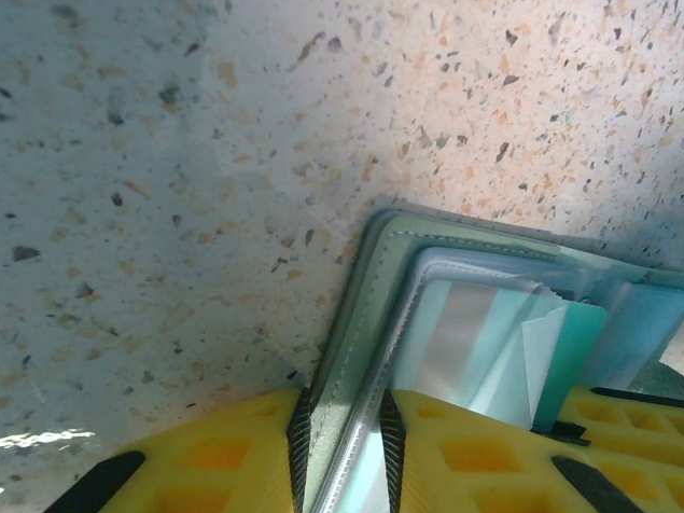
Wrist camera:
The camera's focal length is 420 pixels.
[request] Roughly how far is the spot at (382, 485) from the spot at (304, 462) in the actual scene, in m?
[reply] Roughly 0.034 m.
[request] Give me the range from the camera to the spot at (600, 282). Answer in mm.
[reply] The camera is 123 mm from the spot at (600, 282).
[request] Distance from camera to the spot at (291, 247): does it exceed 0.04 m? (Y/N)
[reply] Y.
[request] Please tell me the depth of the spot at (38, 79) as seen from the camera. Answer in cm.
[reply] Looks like 4.9 cm.
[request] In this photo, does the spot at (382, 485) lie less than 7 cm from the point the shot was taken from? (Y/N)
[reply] N.
